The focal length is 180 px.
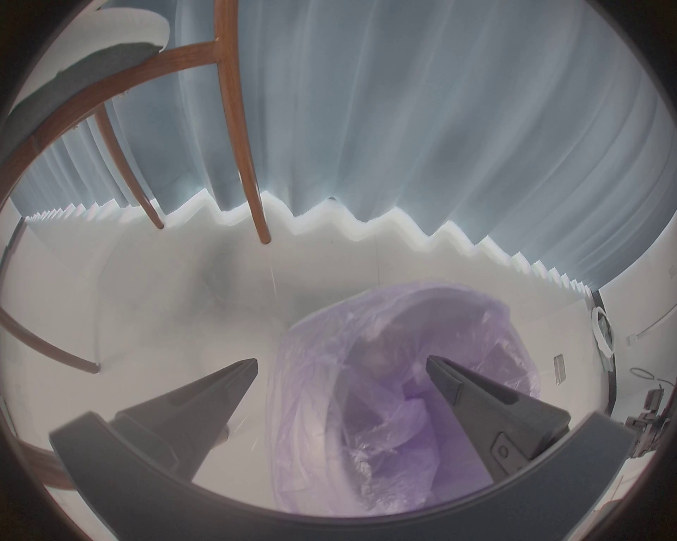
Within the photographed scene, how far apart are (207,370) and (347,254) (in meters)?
0.412

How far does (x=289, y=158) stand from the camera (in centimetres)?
33.4

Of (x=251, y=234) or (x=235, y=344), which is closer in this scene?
(x=235, y=344)

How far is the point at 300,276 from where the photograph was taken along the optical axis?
41.5 centimetres

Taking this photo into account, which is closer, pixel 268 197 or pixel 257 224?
pixel 257 224

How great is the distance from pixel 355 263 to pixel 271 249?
0.216 meters

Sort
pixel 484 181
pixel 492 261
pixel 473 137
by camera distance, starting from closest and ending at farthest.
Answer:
pixel 473 137 < pixel 484 181 < pixel 492 261

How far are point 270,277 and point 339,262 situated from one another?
0.555ft

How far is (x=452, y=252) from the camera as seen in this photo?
54.6 cm

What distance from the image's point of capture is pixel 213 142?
286mm

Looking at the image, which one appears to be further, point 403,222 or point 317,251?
point 403,222

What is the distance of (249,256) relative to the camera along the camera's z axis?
41.8 centimetres

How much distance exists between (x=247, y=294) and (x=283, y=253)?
0.132 metres

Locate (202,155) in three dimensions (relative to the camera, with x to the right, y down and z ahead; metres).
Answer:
(-0.302, -0.257, 0.302)

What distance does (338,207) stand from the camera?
1.823 ft

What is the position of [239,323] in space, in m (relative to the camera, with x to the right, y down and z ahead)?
(-0.203, 0.107, 0.336)

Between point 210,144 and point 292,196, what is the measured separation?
0.223 metres

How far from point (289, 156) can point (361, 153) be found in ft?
0.511

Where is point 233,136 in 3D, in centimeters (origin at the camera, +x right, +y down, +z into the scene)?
(-15.4, -19.9, 20.7)

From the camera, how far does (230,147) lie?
0.314m

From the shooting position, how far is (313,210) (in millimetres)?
533

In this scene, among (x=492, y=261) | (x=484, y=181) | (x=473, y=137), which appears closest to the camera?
(x=473, y=137)

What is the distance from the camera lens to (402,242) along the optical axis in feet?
1.722
